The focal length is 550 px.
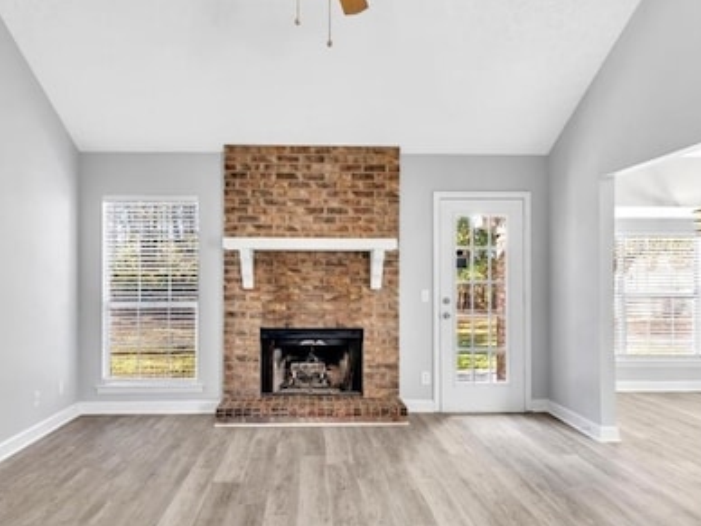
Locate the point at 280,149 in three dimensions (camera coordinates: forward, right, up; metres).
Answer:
(5.27, -0.68, 1.08)

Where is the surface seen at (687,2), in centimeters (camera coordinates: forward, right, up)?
(354, 205, 159)

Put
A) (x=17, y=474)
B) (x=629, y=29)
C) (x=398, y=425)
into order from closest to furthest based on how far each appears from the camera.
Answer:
(x=17, y=474), (x=629, y=29), (x=398, y=425)

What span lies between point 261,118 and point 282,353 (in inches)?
87.9

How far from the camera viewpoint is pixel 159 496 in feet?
10.5

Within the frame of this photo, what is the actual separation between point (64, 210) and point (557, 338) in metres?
4.68

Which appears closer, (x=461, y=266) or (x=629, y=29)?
(x=629, y=29)

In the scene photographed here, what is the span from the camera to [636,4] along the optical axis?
4.01 m

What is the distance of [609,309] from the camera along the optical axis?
4.58 meters

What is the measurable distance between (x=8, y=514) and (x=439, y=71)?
13.9ft

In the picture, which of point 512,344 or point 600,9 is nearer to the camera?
point 600,9

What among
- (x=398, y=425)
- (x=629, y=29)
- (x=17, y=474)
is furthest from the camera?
(x=398, y=425)

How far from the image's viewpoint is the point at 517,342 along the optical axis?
217 inches

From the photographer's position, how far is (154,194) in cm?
523

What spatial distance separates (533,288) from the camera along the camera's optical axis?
550 centimetres

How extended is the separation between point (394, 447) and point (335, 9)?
3262 millimetres

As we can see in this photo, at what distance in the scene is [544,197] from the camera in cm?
555

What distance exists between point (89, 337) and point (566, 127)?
4.84m

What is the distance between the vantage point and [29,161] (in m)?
4.21

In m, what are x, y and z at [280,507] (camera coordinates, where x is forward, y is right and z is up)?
(3.07, -0.40, -1.37)

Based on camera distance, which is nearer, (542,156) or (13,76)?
(13,76)

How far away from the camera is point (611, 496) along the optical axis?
3384 mm

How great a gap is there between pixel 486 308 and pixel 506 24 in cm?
259
